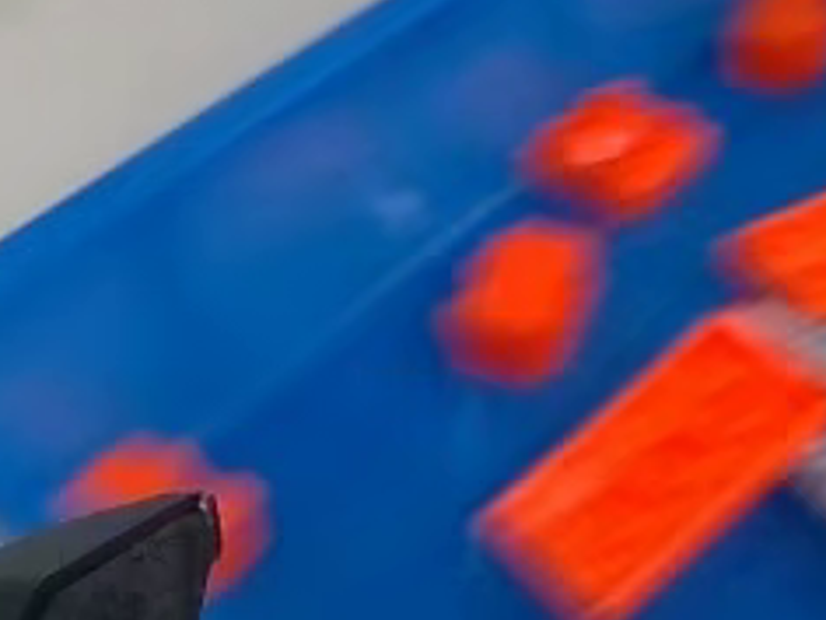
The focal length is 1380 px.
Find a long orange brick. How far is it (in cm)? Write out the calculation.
Location: (614, 513)
Edges: (610, 403), (723, 533)
Apparent span = √((723 - 610)² + (533 - 403)²) = 172 px
True span ≈ 3.2 cm
Distance from the camera = focal length · true span / apparent span = 1380 · 3.2 / 172 = 25.7 cm
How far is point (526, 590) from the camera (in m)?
0.251
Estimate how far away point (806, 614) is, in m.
0.247
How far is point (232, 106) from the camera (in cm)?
24.7
